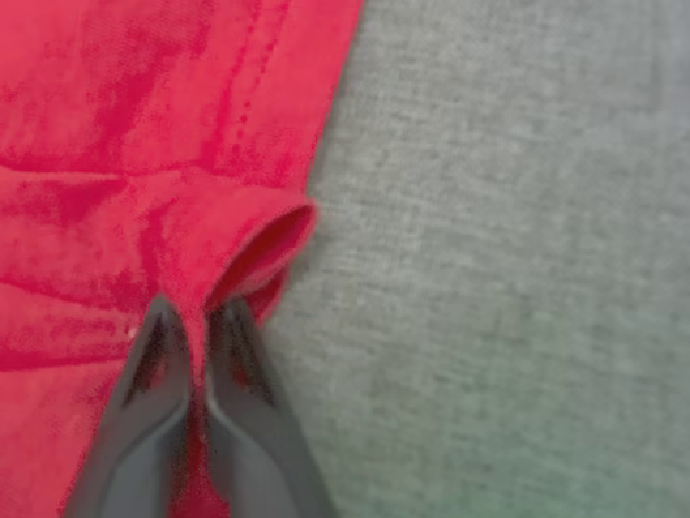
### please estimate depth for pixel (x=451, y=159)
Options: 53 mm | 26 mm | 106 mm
106 mm

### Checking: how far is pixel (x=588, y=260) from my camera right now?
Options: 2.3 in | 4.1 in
4.1 in

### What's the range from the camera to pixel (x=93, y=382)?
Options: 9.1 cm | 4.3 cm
9.1 cm

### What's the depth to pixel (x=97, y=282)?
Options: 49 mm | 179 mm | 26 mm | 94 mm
94 mm

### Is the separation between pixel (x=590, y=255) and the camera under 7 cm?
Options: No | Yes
No

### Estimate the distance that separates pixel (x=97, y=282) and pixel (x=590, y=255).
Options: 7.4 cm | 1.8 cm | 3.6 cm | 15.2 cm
7.4 cm

